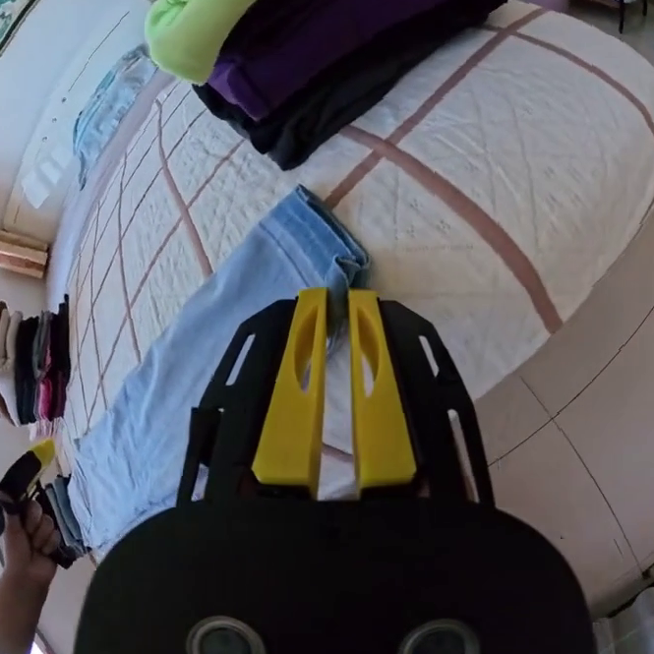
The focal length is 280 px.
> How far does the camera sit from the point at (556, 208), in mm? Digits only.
130
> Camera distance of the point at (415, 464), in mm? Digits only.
61
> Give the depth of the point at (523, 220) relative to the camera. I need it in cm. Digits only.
14.2
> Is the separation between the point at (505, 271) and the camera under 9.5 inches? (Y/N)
Y
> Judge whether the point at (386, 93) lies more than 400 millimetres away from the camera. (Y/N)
N
